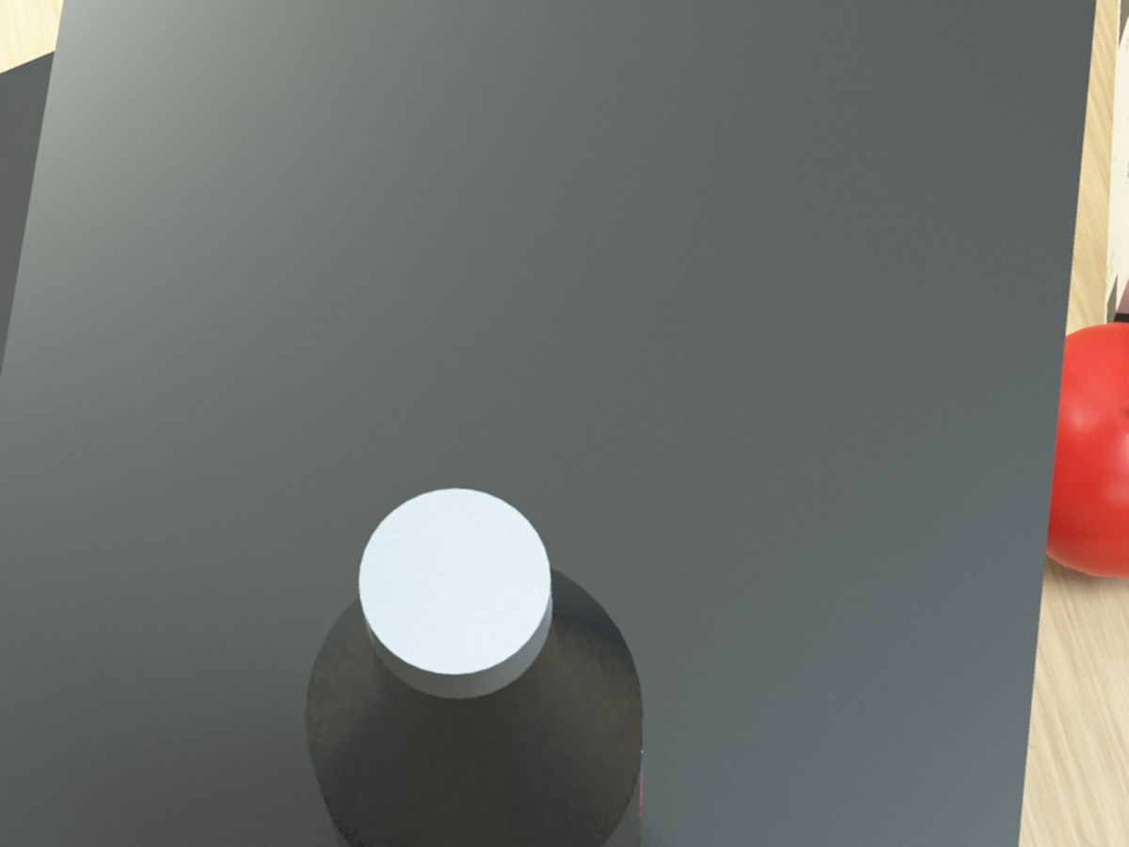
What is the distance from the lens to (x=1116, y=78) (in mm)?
1417

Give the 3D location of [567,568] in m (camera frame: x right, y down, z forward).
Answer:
(0.001, 0.031, 0.917)

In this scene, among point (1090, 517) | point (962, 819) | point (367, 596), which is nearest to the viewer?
point (367, 596)

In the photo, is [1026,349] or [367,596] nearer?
[367,596]

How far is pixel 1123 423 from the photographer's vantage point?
4.303 feet

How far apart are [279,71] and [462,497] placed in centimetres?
28.7

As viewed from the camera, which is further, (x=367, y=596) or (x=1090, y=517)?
(x=1090, y=517)

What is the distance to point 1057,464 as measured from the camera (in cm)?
131.6

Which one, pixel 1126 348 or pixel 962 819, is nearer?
pixel 962 819

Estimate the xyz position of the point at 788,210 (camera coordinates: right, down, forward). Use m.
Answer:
(0.049, -0.046, 0.939)

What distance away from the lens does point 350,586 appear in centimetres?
91.6

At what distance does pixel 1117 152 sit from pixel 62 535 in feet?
1.851

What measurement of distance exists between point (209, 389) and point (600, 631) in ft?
0.641

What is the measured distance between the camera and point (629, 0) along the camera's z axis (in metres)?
0.954

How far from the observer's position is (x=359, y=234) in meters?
0.939

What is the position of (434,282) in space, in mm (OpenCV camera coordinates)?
(-28, -30, 935)

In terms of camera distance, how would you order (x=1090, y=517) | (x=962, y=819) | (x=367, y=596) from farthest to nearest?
(x=1090, y=517)
(x=962, y=819)
(x=367, y=596)

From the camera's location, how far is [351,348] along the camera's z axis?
3.056 ft

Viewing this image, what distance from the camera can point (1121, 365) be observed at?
4.329 ft

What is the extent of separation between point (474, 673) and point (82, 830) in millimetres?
248

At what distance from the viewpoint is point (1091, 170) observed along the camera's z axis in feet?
4.637

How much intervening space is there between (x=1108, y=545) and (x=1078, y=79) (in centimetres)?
39.4

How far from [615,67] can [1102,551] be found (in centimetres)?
42.1
